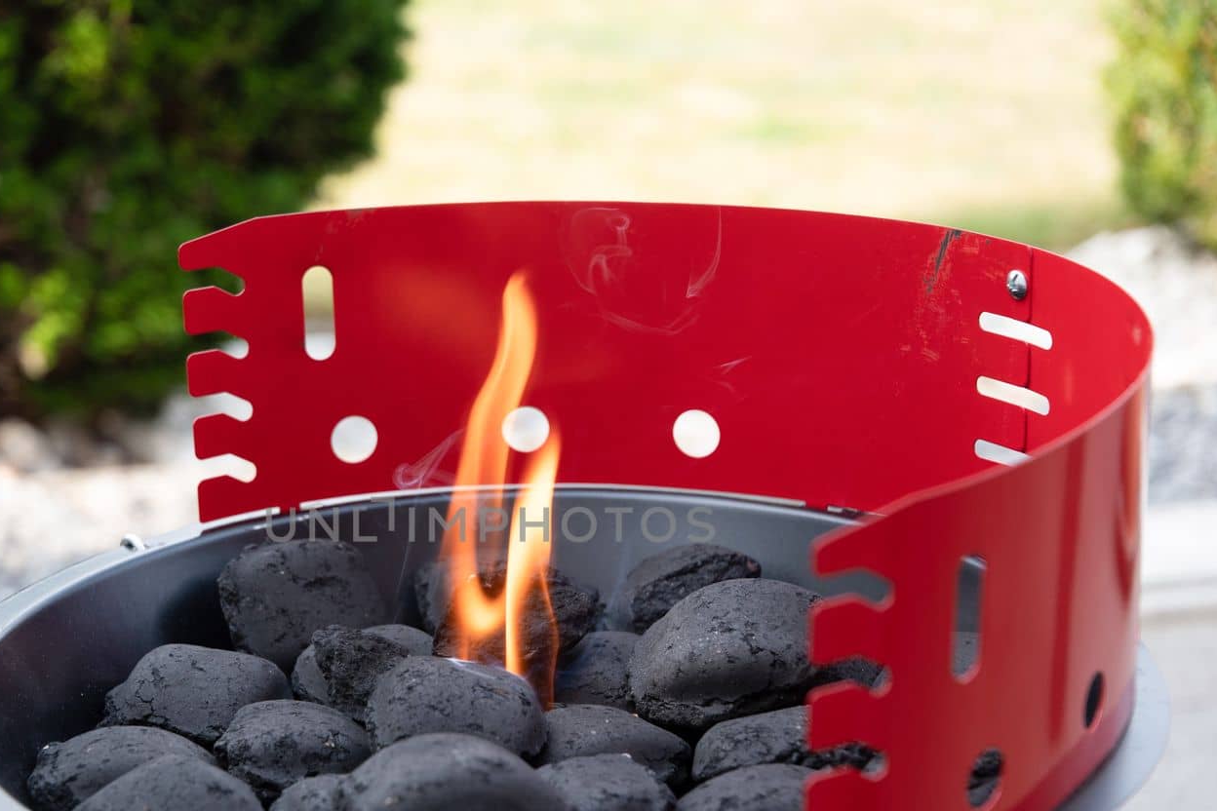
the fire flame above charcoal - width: 32 millimeters
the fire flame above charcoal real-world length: 125 millimeters
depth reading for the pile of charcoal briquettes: 598 millimeters
